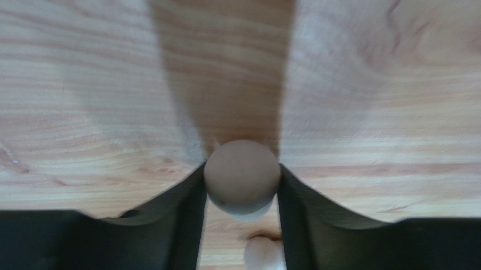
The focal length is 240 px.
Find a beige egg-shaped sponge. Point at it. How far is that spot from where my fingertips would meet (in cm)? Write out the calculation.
Where the fingertips would meet: at (242, 168), depth ≈ 14.9 cm
Beige egg-shaped sponge: at (241, 169), depth ≈ 11.6 cm
Forward = object depth − fingertip depth = 11.6 − 14.9 = -3.3 cm
Right of the fingertips ≈ 0.0 cm
Down from the fingertips ≈ -0.4 cm
Distance = √(forward² + right² + down²) = √((-3.3)² + 0.0² + (-0.4)²) = 3.3 cm
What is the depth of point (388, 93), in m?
0.115
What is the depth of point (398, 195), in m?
0.192
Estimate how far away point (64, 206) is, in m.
0.182
